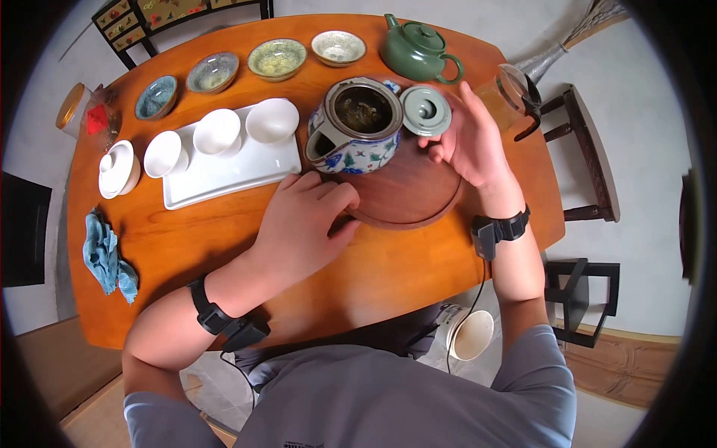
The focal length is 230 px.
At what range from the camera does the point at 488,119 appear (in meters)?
0.209

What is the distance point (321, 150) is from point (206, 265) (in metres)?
0.215

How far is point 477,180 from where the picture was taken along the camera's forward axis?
0.870 ft

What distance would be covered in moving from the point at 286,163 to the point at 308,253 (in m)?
0.133

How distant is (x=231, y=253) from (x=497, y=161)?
354 mm

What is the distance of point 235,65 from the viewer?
25.0 centimetres

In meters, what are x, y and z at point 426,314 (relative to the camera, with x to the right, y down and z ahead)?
(0.197, 0.221, 0.521)

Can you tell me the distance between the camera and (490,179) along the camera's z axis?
0.247 metres

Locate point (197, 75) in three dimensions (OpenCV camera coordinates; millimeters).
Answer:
(-241, -242, 246)

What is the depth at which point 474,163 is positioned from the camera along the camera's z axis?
0.250m

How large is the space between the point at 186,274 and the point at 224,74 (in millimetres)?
317

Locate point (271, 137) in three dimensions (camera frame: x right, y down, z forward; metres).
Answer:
(-0.095, -0.111, 0.259)

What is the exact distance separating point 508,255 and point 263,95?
1.467 ft

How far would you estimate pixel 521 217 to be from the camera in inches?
9.95

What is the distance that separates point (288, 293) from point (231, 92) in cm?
32.3

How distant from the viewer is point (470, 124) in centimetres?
23.7

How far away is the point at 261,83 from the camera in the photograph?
299mm

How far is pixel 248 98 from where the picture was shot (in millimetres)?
293
